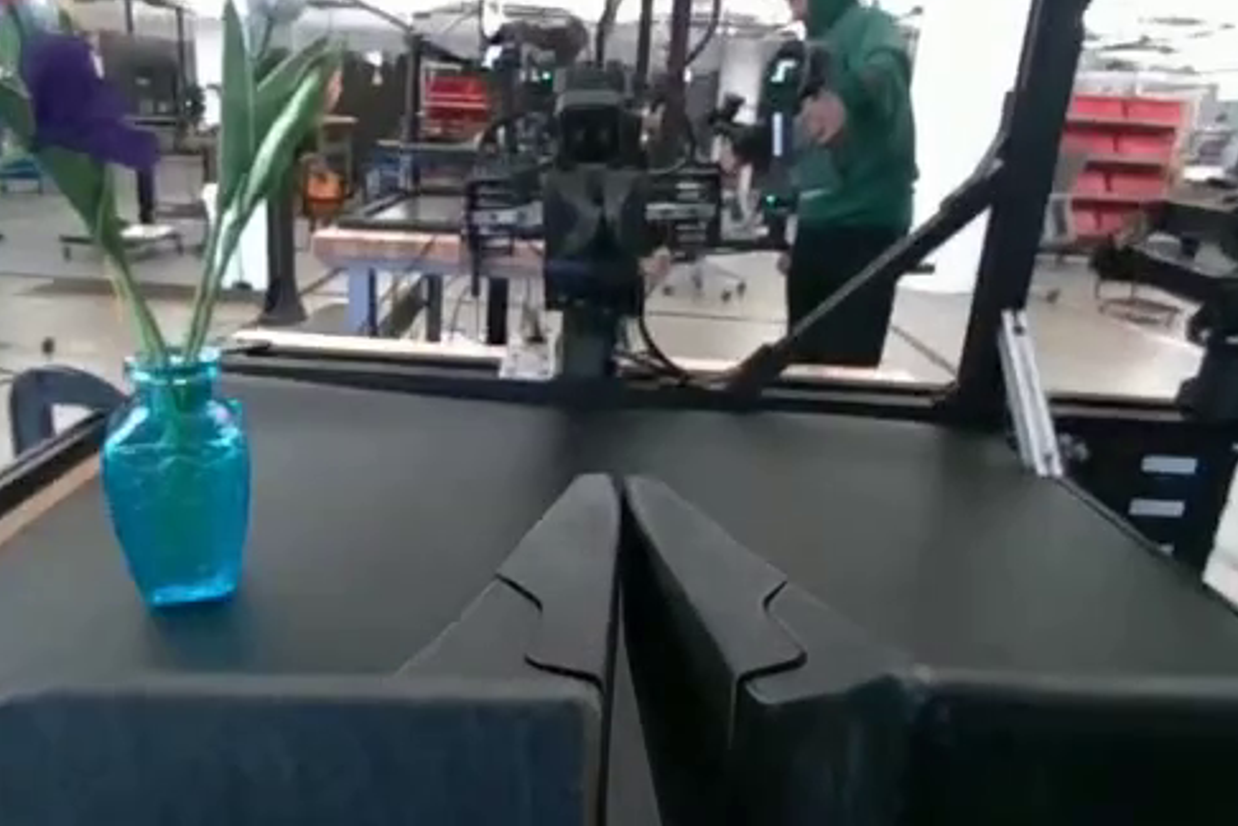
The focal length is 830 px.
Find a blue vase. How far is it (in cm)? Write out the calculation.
Location: (177, 442)
Endpoints: (162, 366), (193, 601)
Span in the image = √((193 - 162)² + (601 - 366)²) = 237 px
Actual span ≈ 12.4 cm
Distance = focal length × actual span / span in the image = 830 × 12.4 / 237 = 43.4 cm
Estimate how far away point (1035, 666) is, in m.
0.412
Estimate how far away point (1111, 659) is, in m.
0.422
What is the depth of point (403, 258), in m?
1.845
